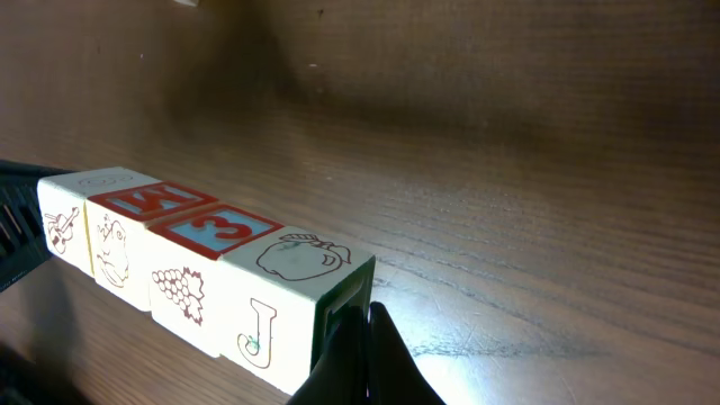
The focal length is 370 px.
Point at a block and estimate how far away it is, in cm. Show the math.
Pixel: (126, 209)
Opposite edges: (100, 284), (163, 182)
Size in the image = √((163 - 100)² + (284 - 182)²) = 120 px
Real size ≈ 4.0 cm
Distance from the camera = focal length · real size / size in the image = 370 · 4.0 / 120 = 12.3 cm
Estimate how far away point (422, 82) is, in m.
0.208
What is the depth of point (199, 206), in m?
0.125
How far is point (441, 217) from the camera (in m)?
0.205
